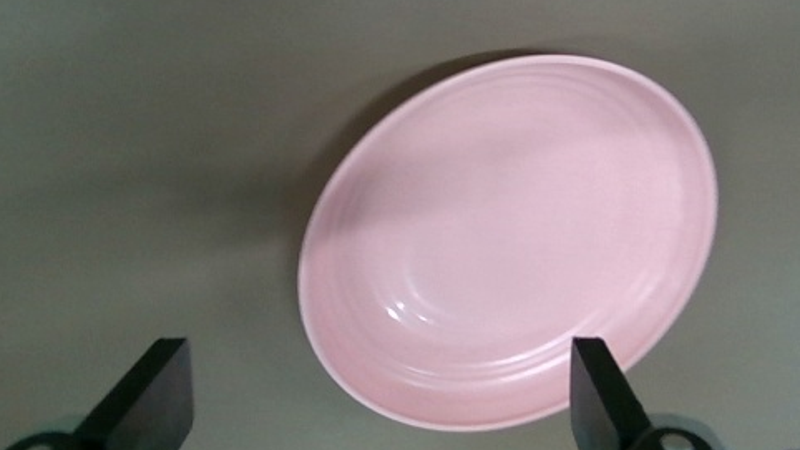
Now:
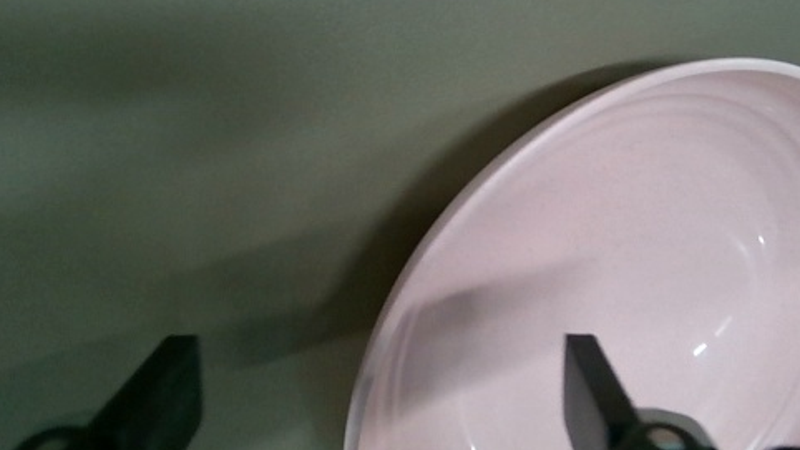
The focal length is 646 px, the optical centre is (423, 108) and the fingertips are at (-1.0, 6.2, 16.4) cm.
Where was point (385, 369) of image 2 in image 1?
[336, 198]
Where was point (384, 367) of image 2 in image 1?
[336, 196]
